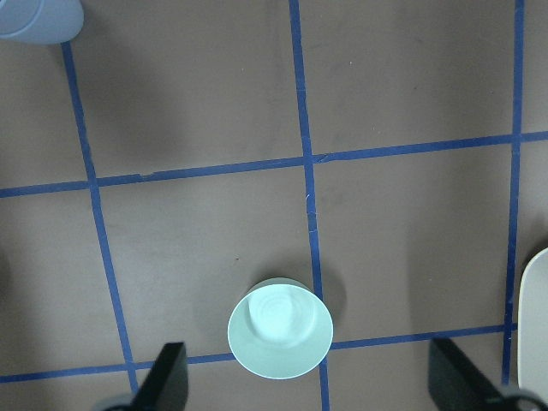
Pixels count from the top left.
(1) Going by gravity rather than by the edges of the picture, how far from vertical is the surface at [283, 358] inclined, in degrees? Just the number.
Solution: 14
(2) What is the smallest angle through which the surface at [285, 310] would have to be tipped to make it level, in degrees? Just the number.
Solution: 2
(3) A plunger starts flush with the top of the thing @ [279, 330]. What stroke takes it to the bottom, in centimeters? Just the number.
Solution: 4.3
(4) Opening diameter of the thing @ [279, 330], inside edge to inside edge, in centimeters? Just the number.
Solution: 11.2
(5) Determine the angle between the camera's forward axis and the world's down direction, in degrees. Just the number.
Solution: 14
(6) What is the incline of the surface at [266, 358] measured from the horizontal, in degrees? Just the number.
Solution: 74
